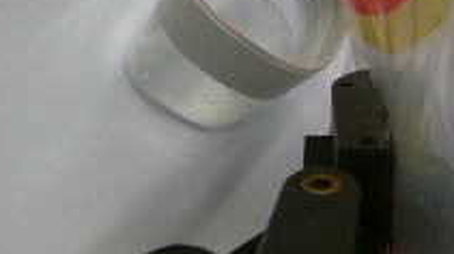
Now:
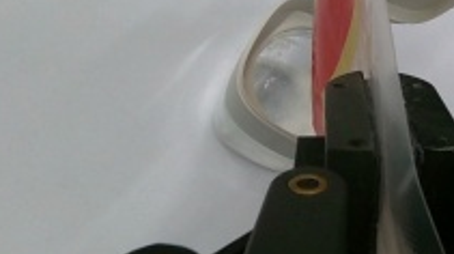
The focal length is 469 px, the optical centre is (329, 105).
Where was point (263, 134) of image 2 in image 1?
[211, 49]
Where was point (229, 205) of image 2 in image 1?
[142, 165]
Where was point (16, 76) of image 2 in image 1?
out of view
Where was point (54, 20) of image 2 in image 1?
out of view
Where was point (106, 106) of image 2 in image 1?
out of view
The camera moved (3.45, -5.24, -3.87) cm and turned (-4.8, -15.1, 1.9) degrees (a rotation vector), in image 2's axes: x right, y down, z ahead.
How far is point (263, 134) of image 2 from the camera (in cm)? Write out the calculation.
Match in image 1: (211, 49)
Lens distortion: small
With the camera's turn undone = (211, 49) rotated by (4.8, 15.1, -1.9) degrees = (334, 13)
Shift in y = 13 − 134 = -121 px
Pixels from centre = 13 − 105 = -92 px
Depth = (focal length × move down − pixels from centre × move ahead) ÷ shift = (469 × (-5.24) − (-92) × (-3.87)) ÷ (-121) = (-2457.56 − 356.04) ÷ (-121) = -2813.6 ÷ (-121) = 23.3 cm
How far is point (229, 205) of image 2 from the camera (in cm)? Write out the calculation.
Match in image 1: (142, 165)
Lens distortion: small
With the camera's turn undone = (142, 165) rotated by (4.8, 15.1, -1.9) degrees = (277, 126)
Shift in y = 126 − 205 = -79 px
Pixels from centre = 126 − 105 = 21 px
Depth = (focal length × move down − pixels from centre × move ahead) ÷ shift = (469 × (-5.24) − 21 × (-3.87)) ÷ (-79) = (-2457.56 − (-81.27)) ÷ (-79) = -2376.29 ÷ (-79) = 30.1 cm
